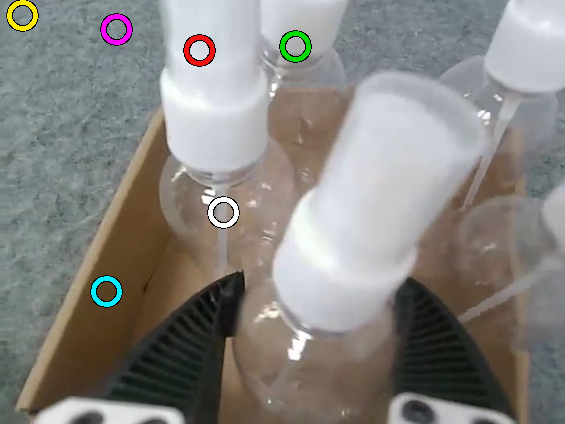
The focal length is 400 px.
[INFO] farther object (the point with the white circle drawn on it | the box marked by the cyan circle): The box marked by the cyan circle.
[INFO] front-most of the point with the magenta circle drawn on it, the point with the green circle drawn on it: The point with the green circle drawn on it.
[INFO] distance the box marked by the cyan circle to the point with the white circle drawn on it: 3.0in.
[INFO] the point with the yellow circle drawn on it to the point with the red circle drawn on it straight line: 11.7in.
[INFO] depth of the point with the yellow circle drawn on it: 11.2in.
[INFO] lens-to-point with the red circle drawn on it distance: 2.9in.
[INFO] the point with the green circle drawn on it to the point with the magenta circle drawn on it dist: 8.8in.
